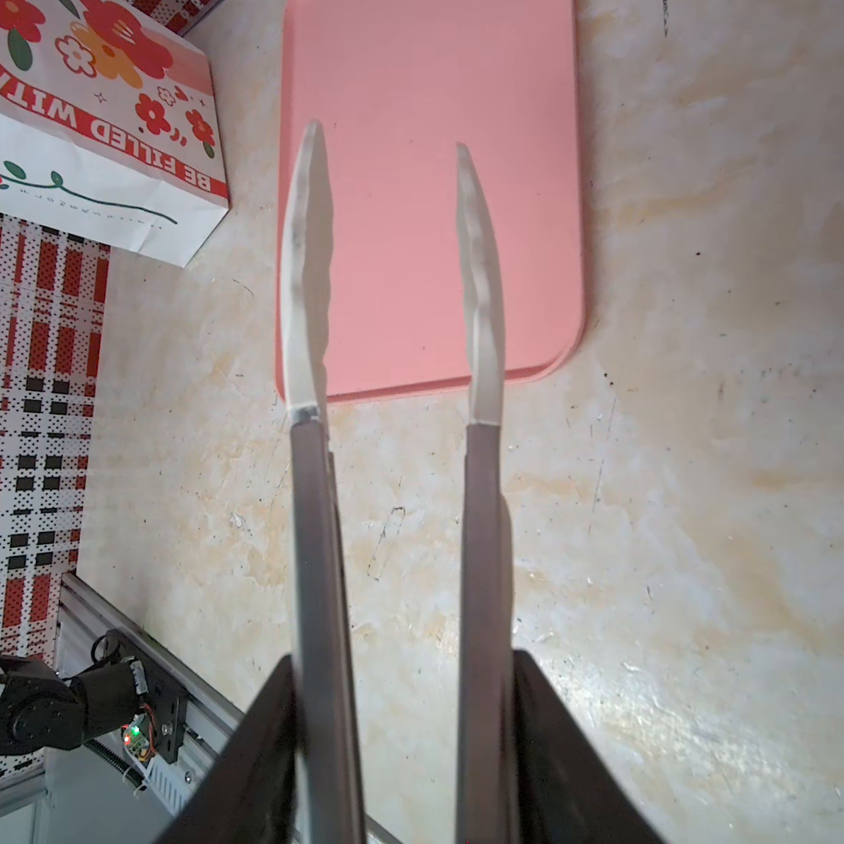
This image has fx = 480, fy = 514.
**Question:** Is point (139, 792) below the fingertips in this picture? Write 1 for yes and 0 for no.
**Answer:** 1

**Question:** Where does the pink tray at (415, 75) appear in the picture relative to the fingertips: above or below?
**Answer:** above

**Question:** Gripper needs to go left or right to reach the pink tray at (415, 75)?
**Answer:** right

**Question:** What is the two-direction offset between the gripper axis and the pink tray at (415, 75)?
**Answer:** 1.7 centimetres right / 13.9 centimetres up

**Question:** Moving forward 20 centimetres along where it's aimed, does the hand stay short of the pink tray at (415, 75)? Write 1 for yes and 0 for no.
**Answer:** 1

